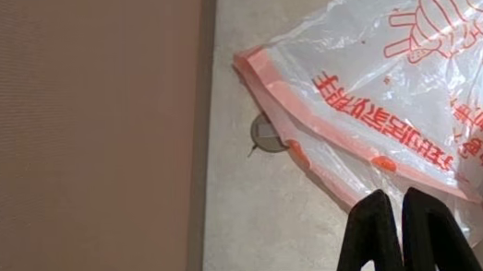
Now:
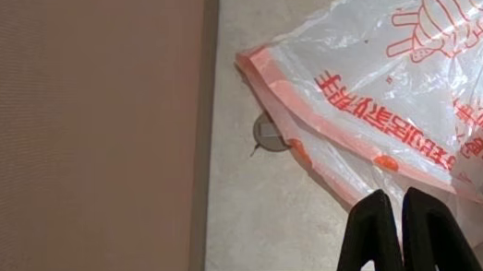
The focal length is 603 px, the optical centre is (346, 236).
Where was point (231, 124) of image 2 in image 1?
[228, 125]
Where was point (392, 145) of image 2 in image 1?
[389, 145]
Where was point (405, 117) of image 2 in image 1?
[403, 118]
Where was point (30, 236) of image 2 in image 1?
[26, 238]
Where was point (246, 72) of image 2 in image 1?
[243, 73]
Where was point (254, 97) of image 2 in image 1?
[251, 98]
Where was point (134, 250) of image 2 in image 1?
[131, 251]
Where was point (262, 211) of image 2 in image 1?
[260, 212]
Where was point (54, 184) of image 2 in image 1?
[50, 186]
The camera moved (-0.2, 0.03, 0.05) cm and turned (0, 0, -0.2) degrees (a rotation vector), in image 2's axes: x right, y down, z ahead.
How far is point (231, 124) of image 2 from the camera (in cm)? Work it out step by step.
Match in image 1: (228, 125)
Lens distortion: small
Without the rotation = (228, 125) rotated by (0, 0, 0.2) degrees = (228, 125)
Disparity in x = 228 - 231 = -3 px, too small to triangulate
Depth by eye ≈ 73.8 cm
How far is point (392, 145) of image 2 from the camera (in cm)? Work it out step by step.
Match in image 1: (389, 145)
Lens distortion: small
Without the rotation = (389, 145) rotated by (0, 0, 0.2) degrees = (389, 145)
Disparity in x = 389 - 392 = -3 px, too small to triangulate
Depth by eye ≈ 70.3 cm
